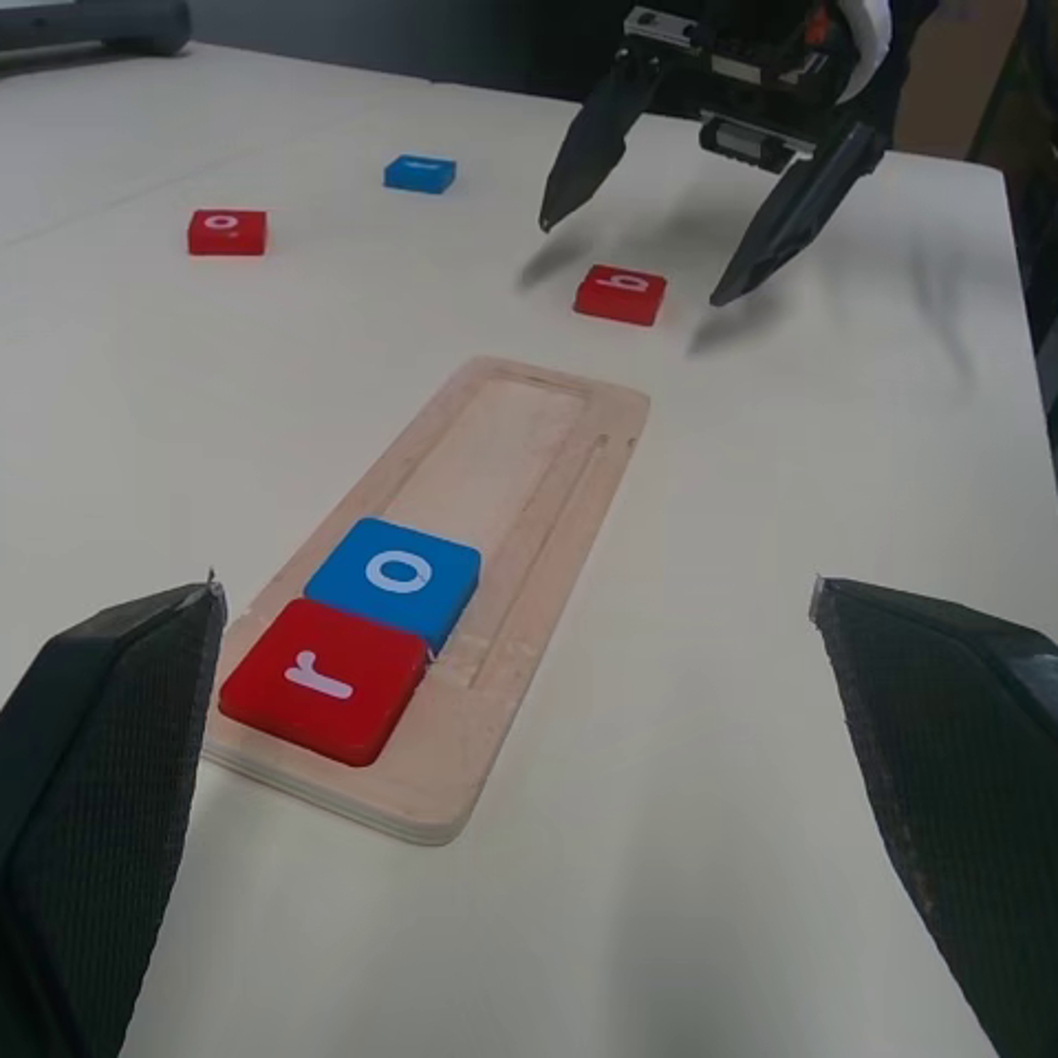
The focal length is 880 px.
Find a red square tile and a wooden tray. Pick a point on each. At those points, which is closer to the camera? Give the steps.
Red square tile: pixel (327, 682), depth: about 16.5 cm
Wooden tray: pixel (508, 468), depth: about 24.1 cm
Comparison: 16.5 < 24.1
Closer to the camera: red square tile
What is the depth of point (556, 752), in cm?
16.8
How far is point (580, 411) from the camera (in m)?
0.269
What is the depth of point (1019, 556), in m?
0.230
